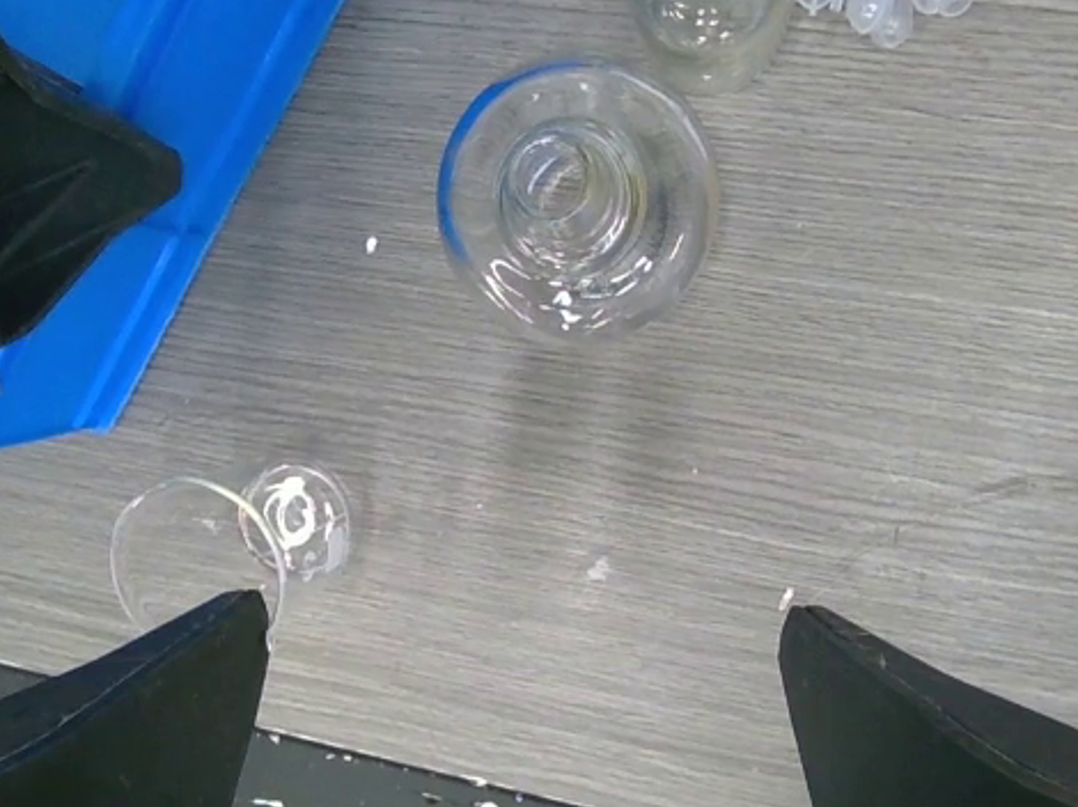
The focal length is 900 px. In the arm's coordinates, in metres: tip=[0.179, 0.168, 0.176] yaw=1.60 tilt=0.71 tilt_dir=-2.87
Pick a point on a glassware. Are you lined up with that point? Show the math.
Glassware: at (712, 26)
Going straight down, the gripper lands at: (627, 482)
Offset right in the image ≈ 0.023 m
Offset up in the image ≈ 0.142 m
Image right, in the arm's axes = (cos(yaw), sin(yaw)) = (cos(1.60), sin(1.60)) = (-0.029, 1.000)
Image up, in the arm's axes = (-sin(yaw), cos(yaw)) = (-1.000, -0.029)
Move = offset right · image right + offset up · image up = 0.023 · (-0.029, 1.000) + 0.142 · (-1.000, -0.029) = (-0.143, 0.019) m
Goal = tip + move = (0.179, 0.168) + (-0.143, 0.019) = (0.036, 0.187) m
Distance to move = √((-0.143)² + 0.019²) = 0.144 m
Lined up (within 0.02 m)? 0.144 ≥ 0.02, so no
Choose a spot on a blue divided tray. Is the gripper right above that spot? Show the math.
Blue divided tray: at (198, 56)
Going straight down, the gripper lands at: (627, 482)
Offset right in the image ≈ -0.110 m
Offset up in the image ≈ 0.123 m
Image right, in the arm's axes = (cos(yaw), sin(yaw)) = (cos(1.60), sin(1.60)) = (-0.029, 1.000)
Image up, in the arm's axes = (-sin(yaw), cos(yaw)) = (-1.000, -0.029)
Move = offset right · image right + offset up · image up = -0.110 · (-0.029, 1.000) + 0.123 · (-1.000, -0.029) = (-0.120, -0.114) m
Goal = tip + move = (0.179, 0.168) + (-0.120, -0.114) = (0.059, 0.054) m
Distance to move = √((-0.120)² + (-0.114)²) = 0.166 m
Lined up (within 0.02 m)? 0.166 ≥ 0.02, so no
